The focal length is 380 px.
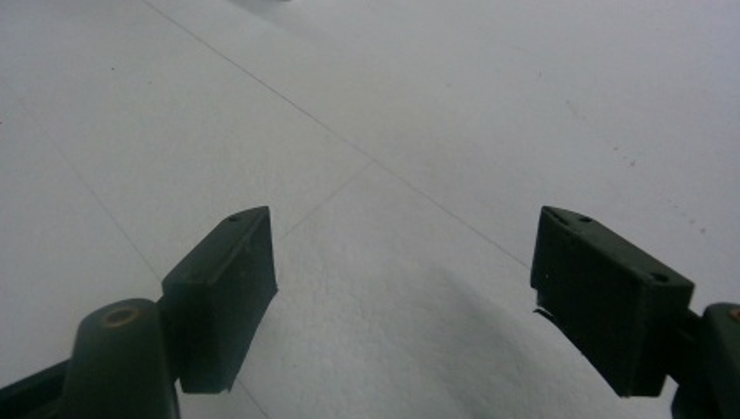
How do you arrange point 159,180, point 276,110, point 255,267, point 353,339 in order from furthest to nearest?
point 276,110 → point 159,180 → point 353,339 → point 255,267

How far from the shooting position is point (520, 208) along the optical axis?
148 mm

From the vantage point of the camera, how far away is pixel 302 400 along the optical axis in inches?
4.48

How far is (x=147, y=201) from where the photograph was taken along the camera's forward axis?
157 mm

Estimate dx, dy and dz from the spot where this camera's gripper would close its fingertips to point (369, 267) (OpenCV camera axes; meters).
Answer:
(-0.009, 0.015, 0.024)

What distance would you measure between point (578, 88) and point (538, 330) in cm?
12.5

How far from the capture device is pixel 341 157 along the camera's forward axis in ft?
0.54

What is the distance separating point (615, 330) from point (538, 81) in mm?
151

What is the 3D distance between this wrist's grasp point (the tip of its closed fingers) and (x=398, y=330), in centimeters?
3.5

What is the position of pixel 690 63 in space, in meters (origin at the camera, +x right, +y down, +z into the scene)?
(0.163, -0.074, 0.191)

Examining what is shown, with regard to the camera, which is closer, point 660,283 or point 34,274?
point 660,283

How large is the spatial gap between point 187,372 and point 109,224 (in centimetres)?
11.3

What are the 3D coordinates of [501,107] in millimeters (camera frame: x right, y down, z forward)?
(62, -48, 178)

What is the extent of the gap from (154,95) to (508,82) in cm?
18.0

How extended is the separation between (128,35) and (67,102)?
0.06 m

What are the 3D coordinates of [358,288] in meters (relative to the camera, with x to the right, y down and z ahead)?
(-0.004, 0.028, 0.132)

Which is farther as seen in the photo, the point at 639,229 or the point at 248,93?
the point at 248,93

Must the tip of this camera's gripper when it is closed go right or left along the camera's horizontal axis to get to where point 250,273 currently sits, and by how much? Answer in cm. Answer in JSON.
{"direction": "left", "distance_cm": 3.5}

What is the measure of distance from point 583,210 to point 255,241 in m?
0.12

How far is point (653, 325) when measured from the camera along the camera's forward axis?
2.52 inches

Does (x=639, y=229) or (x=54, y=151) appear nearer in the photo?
(x=639, y=229)

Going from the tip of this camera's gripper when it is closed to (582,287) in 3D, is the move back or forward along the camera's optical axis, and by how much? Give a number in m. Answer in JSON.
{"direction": "back", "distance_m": 0.034}

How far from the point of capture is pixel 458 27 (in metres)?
0.21

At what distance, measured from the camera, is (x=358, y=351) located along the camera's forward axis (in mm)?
121

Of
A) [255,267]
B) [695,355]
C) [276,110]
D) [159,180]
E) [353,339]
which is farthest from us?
[276,110]

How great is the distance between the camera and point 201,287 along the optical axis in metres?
0.06

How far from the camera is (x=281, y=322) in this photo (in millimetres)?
127
